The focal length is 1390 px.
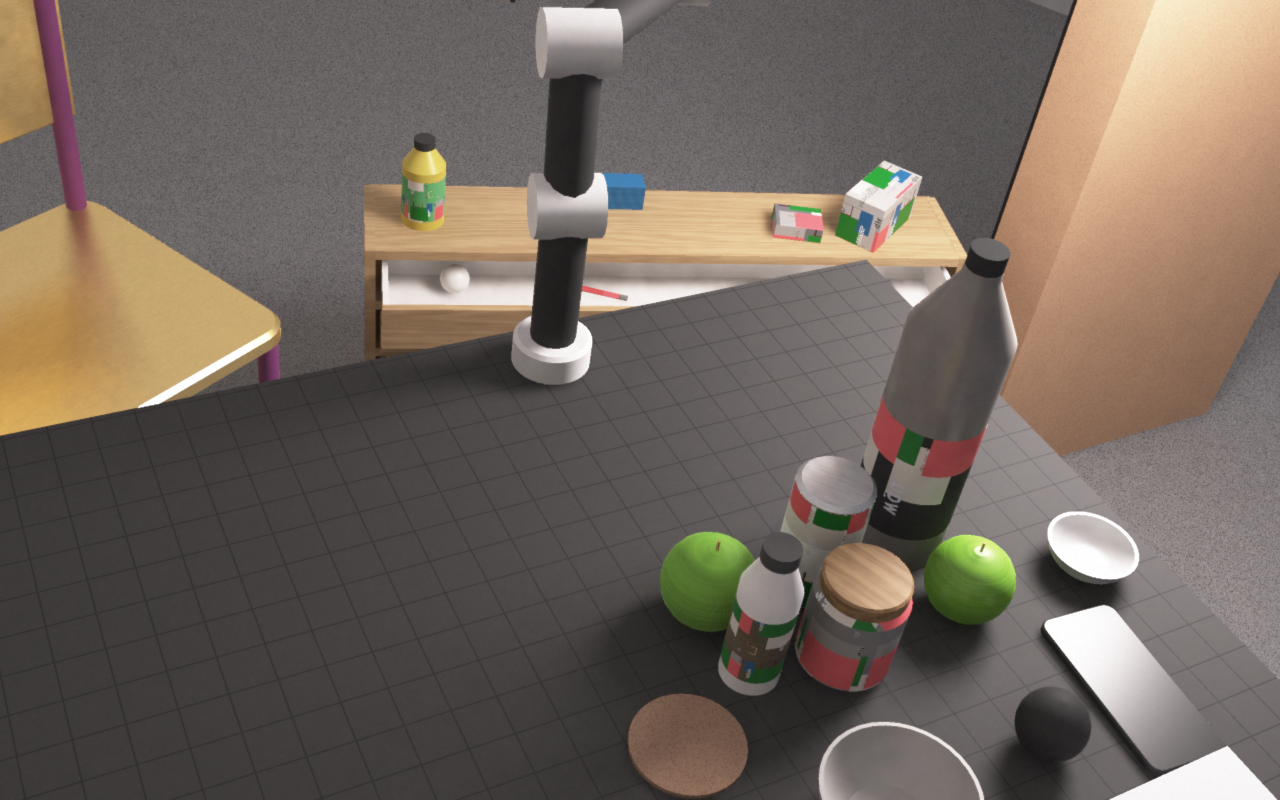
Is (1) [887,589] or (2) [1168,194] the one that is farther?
(2) [1168,194]

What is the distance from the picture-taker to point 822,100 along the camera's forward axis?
135.44 inches

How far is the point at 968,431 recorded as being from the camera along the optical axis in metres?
1.11

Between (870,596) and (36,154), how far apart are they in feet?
7.77

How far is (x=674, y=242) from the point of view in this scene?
206.7cm

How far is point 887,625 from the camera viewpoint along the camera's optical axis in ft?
3.45

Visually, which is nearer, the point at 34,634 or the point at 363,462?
the point at 34,634

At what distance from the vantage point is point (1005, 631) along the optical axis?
1.17m

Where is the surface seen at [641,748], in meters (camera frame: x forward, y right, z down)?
(1.032, 0.001, 0.259)

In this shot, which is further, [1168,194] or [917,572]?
[1168,194]

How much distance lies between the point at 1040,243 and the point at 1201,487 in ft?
2.19

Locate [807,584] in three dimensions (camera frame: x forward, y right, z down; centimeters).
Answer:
(113.9, 13.7, 15.1)

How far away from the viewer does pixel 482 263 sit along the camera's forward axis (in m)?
2.07

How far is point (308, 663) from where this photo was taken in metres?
1.06

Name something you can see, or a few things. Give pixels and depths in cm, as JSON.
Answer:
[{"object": "can", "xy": [827, 510], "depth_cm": 108.4}, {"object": "ball", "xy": [1052, 724], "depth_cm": 104.0}]

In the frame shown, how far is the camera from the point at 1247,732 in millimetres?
1121

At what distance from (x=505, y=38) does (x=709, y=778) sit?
2.76 metres

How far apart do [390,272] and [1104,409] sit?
4.221 ft
